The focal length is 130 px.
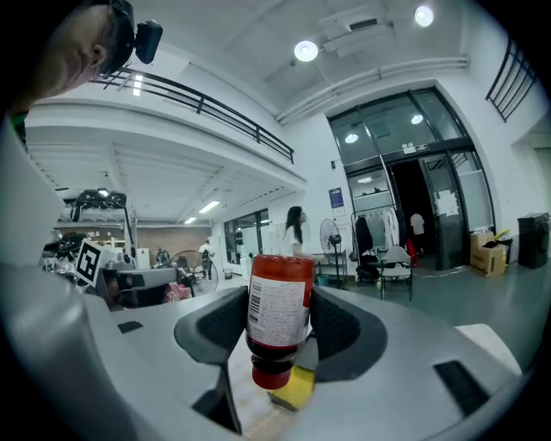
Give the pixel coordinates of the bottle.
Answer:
(280,310)

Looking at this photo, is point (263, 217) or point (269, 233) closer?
point (269, 233)

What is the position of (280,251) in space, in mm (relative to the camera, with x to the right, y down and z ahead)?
(39, 771, 3447)

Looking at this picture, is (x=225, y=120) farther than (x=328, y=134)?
No

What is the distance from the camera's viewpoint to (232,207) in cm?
522.2

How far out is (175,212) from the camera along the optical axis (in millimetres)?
4447

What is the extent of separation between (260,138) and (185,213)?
149.18 inches

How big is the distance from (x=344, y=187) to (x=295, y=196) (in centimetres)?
137.2

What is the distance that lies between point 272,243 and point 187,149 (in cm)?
291.4

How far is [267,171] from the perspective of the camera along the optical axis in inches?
91.07

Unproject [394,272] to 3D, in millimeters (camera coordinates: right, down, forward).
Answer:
(1996, 851, 1728)

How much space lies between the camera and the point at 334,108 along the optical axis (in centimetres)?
293.4

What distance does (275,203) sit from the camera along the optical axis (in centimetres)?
415.0

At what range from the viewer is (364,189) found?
2873mm

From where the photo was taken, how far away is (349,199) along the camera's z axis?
2.796 m

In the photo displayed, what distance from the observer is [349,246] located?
9.116 ft

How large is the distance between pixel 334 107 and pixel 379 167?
222.3cm

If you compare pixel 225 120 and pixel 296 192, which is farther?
pixel 296 192
